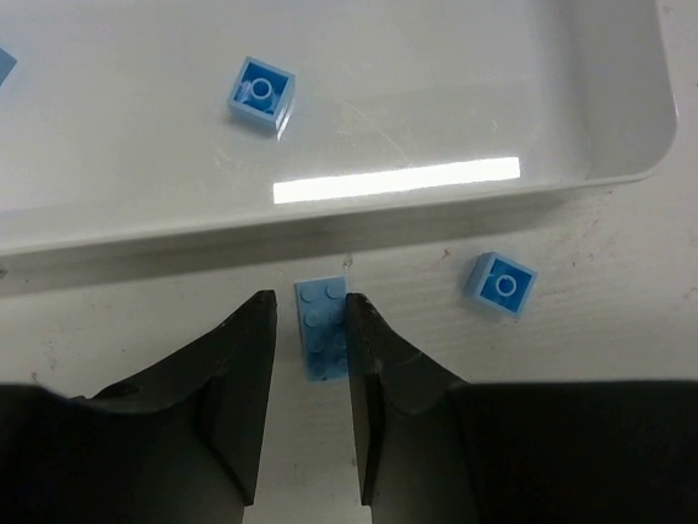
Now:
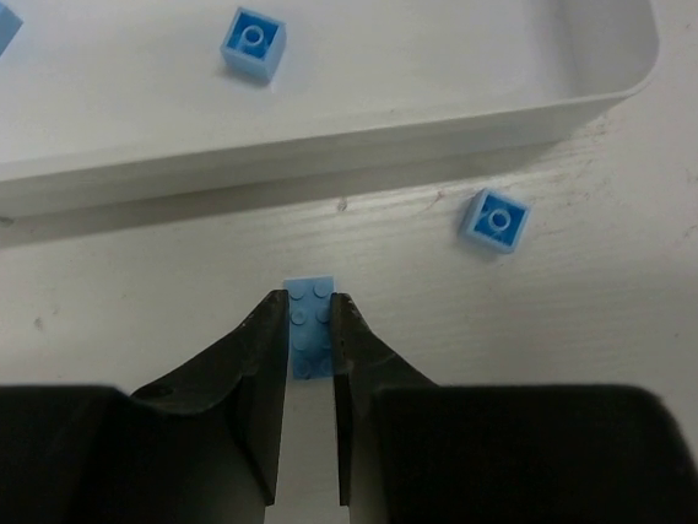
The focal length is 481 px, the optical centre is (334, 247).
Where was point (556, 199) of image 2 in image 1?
[561, 259]
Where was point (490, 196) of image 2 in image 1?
[497, 261]
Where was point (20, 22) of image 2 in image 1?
[13, 61]
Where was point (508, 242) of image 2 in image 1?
[513, 308]
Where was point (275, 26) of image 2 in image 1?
[284, 78]
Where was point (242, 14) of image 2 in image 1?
[250, 63]
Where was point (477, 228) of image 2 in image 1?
[484, 294]
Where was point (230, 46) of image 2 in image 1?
[236, 99]
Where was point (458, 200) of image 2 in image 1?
[463, 258]
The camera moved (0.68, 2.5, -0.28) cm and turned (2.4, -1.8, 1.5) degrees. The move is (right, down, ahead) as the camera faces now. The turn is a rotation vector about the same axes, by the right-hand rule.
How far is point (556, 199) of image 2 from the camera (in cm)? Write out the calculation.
In image 1: (561, 259)
Lens distortion: small
With the camera's turn undone = (561, 259) rotated by (-2.4, 1.8, -1.5) degrees = (581, 273)
Shift in y = 273 - 199 = 74 px
Pixels from centre = 273 - 247 = 26 px
Depth = (focal length * move down - pixels from centre * move ahead) / shift = (481 * 2.5 - 26 * (-0.28)) / 74 = (1202.5 - (-7.28)) / 74 = 1209.78 / 74 = 16.3 cm
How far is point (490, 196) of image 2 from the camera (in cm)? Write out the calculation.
In image 1: (497, 261)
Lens distortion: small
With the camera's turn undone = (497, 261) rotated by (-2.4, 1.8, -1.5) degrees = (515, 277)
Shift in y = 277 - 196 = 81 px
Pixels from centre = 277 - 247 = 30 px
Depth = (focal length * move down - pixels from centre * move ahead) / shift = (481 * 2.5 - 30 * (-0.28)) / 81 = (1202.5 - (-8.4)) / 81 = 1210.9 / 81 = 14.9 cm
